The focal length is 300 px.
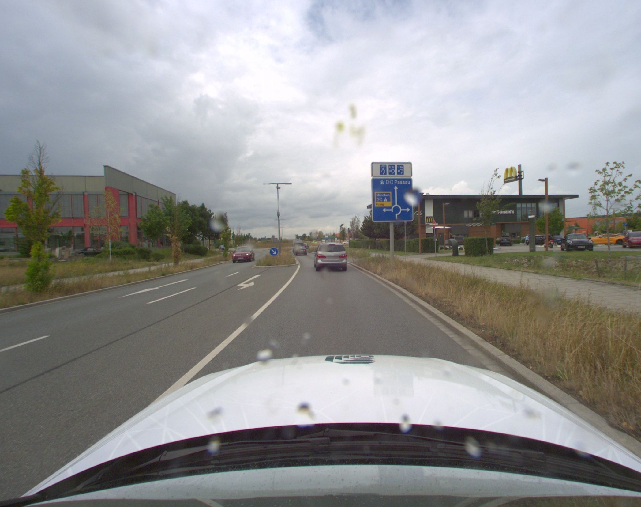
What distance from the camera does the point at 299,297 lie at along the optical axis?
347 inches

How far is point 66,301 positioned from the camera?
10.7 metres

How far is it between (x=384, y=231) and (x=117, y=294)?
1206 inches

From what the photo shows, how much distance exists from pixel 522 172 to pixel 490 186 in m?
69.4

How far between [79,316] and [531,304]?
10.2 m

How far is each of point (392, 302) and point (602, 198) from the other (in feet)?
39.3

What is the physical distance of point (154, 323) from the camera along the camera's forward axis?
646 centimetres

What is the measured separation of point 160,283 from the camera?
1464 centimetres

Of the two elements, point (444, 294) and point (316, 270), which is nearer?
point (444, 294)

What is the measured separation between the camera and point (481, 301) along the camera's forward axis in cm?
669

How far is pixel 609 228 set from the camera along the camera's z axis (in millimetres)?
11702

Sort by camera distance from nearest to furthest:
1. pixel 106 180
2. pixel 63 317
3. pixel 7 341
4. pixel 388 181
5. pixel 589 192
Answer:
pixel 7 341 < pixel 63 317 < pixel 589 192 < pixel 388 181 < pixel 106 180

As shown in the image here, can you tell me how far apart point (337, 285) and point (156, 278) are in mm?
11023

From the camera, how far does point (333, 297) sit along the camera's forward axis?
8457 mm

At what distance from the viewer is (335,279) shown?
13050mm

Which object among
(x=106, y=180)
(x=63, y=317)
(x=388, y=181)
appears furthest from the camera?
(x=106, y=180)

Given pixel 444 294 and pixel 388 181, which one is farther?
pixel 388 181

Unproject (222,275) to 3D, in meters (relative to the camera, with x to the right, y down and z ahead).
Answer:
(-5.14, 1.17, 16.51)

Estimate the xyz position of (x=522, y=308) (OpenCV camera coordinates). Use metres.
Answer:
(3.85, 1.04, 5.36)

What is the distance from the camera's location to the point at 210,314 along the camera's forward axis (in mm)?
7035

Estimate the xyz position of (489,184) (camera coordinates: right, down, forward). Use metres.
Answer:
(12.26, -4.90, 20.25)

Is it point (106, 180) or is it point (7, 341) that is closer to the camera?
point (7, 341)

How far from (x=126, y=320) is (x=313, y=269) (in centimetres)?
1229
